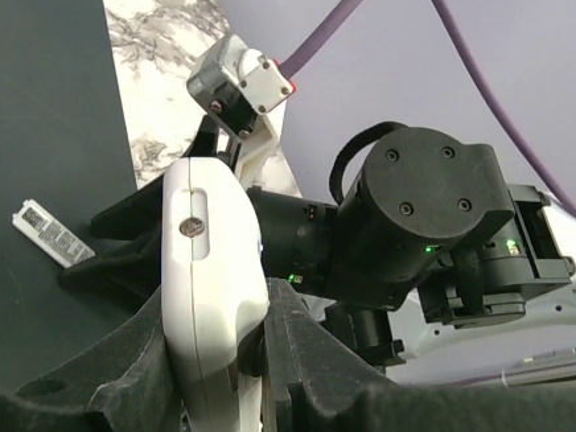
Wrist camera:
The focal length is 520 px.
Input: distance camera the spot at pixel x=455, y=303
(in inches) Round it. Say it as you would aloud.
Output: Twelve inches
Input: Give the depth of the spot at pixel x=356, y=94 relative to the camera. (in inches) Round it. Say it as you would aloud.
Output: Thirty-one inches
Input: Could you estimate how far the spot at pixel x=420, y=200 is from the camera? (in inches) Round it. Say it as you would aloud.
Output: Nine inches
Input: Is the spot at pixel x=406, y=94 less than 40 inches out from the lens? Answer yes or no.
Output: Yes
